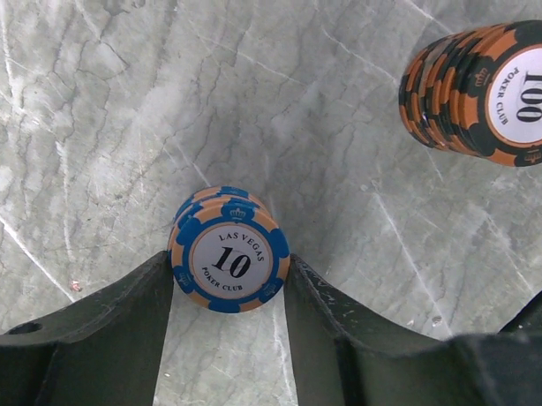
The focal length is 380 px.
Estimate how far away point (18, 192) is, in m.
0.144
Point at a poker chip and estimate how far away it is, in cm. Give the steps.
Position in the image: (500, 90)
Endpoints: (501, 24), (501, 164)
Apparent size = 164 - 24 = 140 px
Physical size: about 3.9 cm
Depth = focal length * physical size / apparent size = 380 * 3.9 / 140 = 10.6 cm
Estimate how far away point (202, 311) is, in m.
0.160
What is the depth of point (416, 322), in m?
0.163
